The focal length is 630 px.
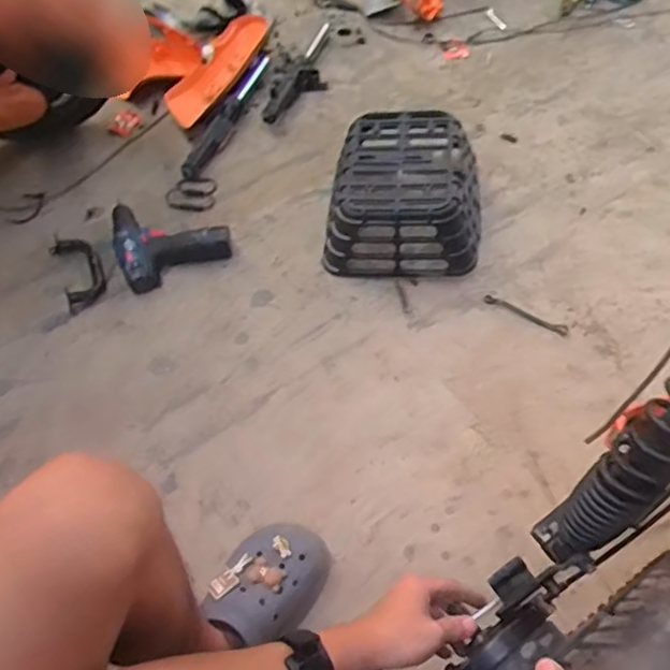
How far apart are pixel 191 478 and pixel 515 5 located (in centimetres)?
126.0

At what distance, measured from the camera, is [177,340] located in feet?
3.085

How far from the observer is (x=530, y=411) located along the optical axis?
0.890m

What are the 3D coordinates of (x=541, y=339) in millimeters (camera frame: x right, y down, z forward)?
(315, 7, 956)

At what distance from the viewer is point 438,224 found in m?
0.955

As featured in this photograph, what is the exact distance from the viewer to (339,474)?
847 mm

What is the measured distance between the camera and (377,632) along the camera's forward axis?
51.3 cm

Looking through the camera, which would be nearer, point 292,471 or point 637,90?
point 292,471

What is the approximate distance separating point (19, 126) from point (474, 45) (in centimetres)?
90.7

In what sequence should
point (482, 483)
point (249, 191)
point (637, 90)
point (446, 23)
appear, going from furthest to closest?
point (446, 23) > point (637, 90) > point (249, 191) > point (482, 483)

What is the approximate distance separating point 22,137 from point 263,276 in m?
0.481

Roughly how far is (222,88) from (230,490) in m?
0.766

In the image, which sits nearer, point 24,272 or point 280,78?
point 24,272

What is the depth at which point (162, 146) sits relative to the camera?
3.635 feet

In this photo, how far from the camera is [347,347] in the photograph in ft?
3.108

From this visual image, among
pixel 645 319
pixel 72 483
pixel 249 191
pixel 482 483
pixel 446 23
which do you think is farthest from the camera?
pixel 446 23

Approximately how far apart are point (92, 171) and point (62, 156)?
5.7 cm

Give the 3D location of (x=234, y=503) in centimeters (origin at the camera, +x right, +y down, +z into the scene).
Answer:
(-13.3, 22.2, 82.9)

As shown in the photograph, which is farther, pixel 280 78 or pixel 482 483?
pixel 280 78

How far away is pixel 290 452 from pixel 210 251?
1.185 feet

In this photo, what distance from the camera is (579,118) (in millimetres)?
1201

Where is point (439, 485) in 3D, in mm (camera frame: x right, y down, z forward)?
(140, 202, 840)

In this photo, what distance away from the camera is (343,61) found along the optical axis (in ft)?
4.215
